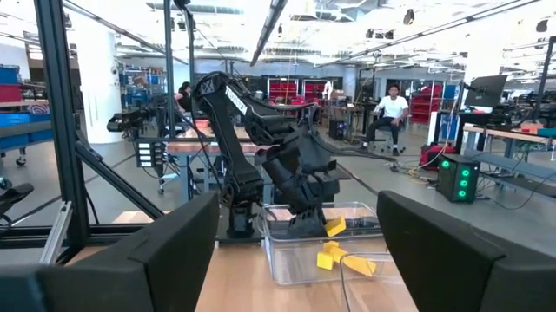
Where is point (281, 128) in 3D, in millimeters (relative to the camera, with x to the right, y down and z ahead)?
(10, -46, 524)

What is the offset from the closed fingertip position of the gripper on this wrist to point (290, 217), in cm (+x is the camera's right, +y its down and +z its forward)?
(2.0, 12.5, 51.4)

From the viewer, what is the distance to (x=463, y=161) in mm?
2988

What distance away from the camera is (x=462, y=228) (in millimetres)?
73

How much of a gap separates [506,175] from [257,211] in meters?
3.532

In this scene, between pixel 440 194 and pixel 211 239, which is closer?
pixel 211 239

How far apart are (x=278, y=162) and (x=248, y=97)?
0.509 feet

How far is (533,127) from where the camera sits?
280.4cm

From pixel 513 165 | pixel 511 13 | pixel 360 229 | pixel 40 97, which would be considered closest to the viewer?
pixel 360 229

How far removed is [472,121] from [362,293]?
3659 millimetres

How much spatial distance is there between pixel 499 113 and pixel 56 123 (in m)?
4.046

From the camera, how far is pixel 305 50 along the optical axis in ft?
16.702

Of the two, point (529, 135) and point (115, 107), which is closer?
point (529, 135)

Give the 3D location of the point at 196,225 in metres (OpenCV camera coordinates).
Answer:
(-0.023, 0.020, 0.079)

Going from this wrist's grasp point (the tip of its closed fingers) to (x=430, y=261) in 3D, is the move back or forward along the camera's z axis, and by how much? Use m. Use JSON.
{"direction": "back", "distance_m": 0.032}

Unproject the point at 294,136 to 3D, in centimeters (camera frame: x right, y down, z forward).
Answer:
(3.3, -3.1, 50.3)

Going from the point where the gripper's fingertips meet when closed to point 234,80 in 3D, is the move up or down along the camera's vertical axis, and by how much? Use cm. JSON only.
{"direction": "up", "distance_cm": 18.4}

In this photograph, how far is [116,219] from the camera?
72.6 cm

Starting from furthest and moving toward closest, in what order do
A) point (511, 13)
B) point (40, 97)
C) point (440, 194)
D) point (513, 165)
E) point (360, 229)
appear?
point (511, 13) → point (40, 97) → point (440, 194) → point (513, 165) → point (360, 229)

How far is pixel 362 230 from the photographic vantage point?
2.155ft

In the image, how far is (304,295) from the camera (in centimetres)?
48.2

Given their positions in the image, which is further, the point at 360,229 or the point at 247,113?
the point at 360,229

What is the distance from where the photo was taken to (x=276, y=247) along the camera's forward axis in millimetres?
534

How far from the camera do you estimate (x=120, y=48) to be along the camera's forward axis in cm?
487.0

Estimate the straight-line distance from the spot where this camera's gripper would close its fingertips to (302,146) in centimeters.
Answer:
39.1

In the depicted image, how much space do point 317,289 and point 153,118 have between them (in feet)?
7.125

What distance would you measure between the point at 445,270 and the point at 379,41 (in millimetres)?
5588
